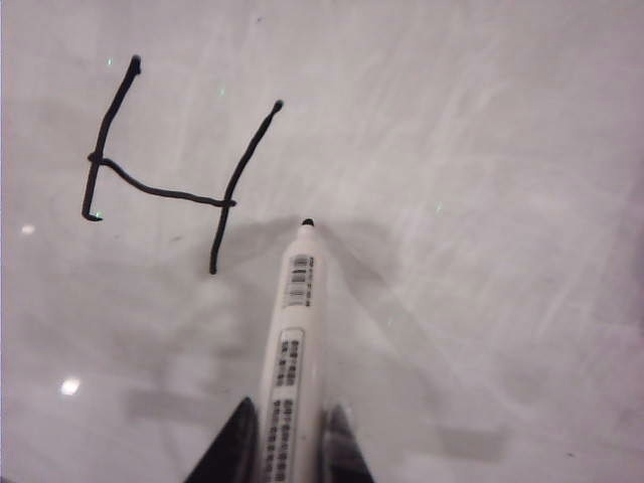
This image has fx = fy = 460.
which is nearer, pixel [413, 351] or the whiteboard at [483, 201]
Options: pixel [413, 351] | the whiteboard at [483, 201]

the whiteboard at [483, 201]

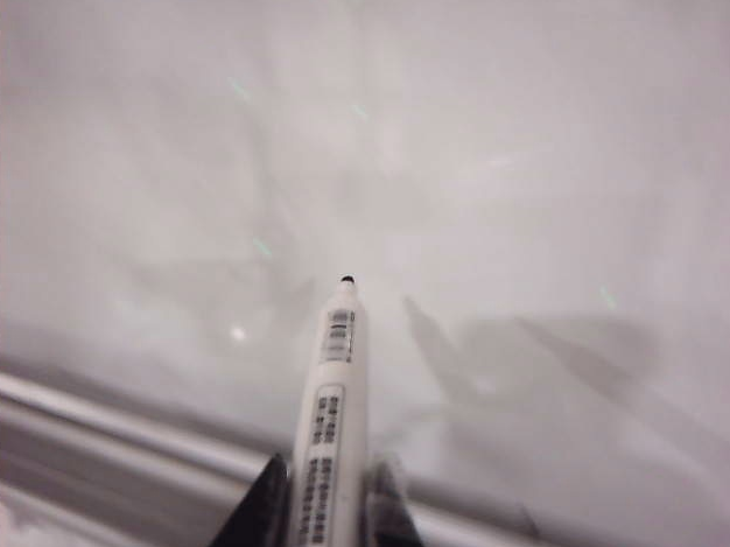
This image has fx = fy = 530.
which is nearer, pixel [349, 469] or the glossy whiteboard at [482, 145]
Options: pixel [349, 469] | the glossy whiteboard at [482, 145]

pixel [349, 469]

